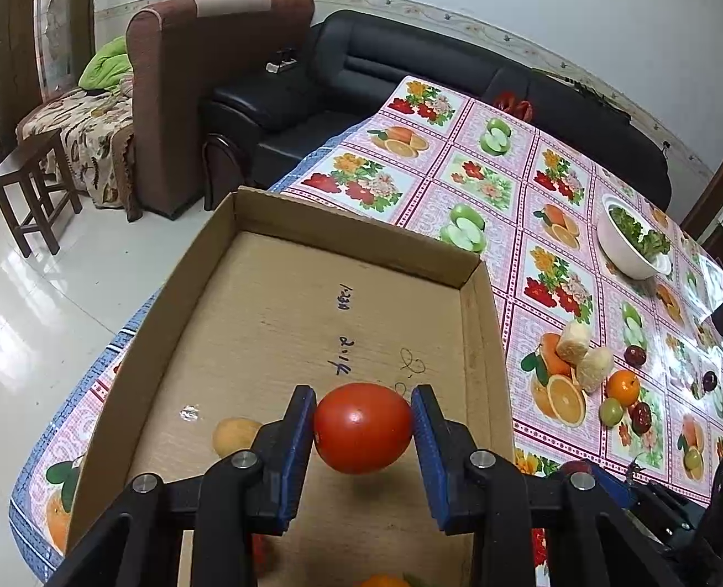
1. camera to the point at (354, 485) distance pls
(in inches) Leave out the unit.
6.4
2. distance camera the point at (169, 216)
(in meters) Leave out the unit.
1.306
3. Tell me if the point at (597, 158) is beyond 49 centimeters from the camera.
Yes
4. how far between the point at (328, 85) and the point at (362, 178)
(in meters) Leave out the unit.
1.248
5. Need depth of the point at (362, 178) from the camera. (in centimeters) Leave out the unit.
35.9
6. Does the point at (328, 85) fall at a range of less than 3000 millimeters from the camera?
Yes
